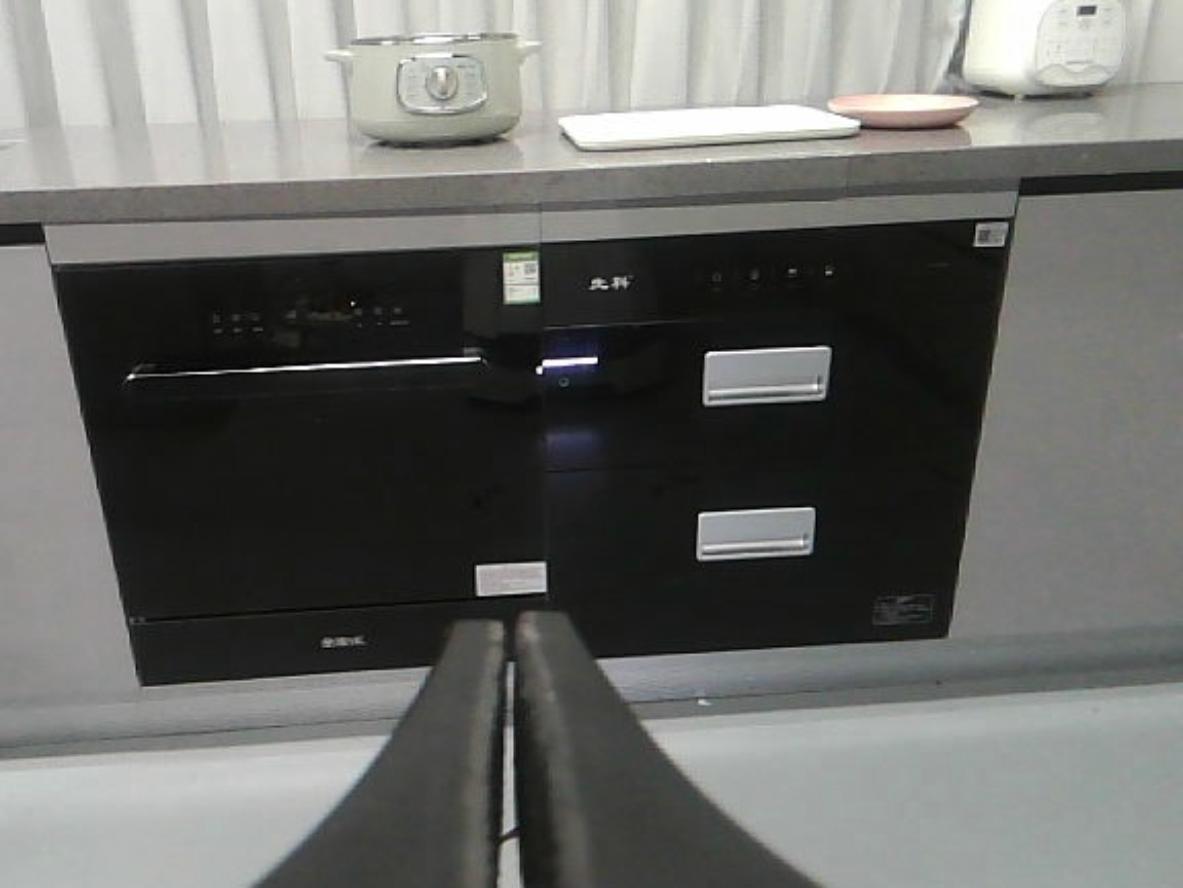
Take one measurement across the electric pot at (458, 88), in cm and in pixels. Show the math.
Physical size ≈ 22.9 cm
Edges: (350, 88), (518, 88)
Size in the image = 518 − 350 = 168 px
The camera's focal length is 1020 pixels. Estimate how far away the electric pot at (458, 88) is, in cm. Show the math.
Depth = focal length × physical size ÷ size in the image = 1020 × 22.9 ÷ 168 = 139.0 cm
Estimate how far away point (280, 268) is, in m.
1.228
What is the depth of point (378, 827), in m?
0.076
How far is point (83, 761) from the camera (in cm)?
153.1
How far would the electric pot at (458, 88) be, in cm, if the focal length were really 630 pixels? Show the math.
Depth = focal length × physical size ÷ size in the image = 630 × 22.9 ÷ 168 = 85.9 cm
